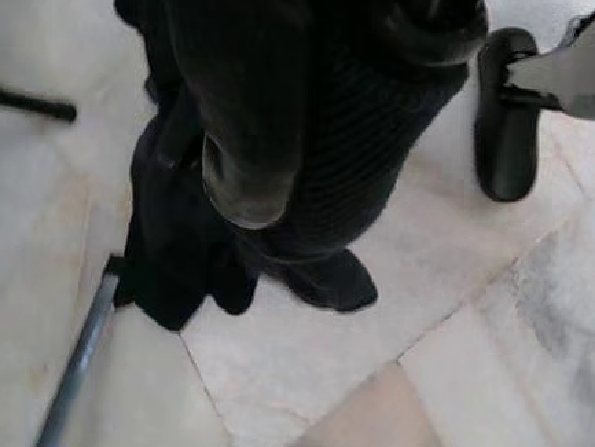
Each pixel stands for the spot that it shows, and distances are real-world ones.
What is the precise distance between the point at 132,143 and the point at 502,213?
1.385ft

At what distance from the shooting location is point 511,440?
643 mm

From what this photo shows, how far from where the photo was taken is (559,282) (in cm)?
64.1

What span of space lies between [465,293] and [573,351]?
0.153 meters

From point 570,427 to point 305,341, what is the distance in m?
0.340

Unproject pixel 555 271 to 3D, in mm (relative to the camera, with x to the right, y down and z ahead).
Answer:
(301, 56, 640)

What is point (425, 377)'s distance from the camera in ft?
2.072

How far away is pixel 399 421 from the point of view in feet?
2.071

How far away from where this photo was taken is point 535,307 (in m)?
0.639

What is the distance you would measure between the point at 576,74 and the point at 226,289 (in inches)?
15.15

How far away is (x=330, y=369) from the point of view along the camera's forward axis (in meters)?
0.623

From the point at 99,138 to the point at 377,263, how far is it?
1.101 ft

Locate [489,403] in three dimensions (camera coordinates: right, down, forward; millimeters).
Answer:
(227, 213, 639)

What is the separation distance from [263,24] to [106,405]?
618 millimetres

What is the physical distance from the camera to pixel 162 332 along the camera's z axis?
0.605 meters

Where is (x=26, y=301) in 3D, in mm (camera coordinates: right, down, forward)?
(-301, 87, 596)

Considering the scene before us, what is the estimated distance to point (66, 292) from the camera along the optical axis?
0.598 m

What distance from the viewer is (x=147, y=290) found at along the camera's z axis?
1.945 feet
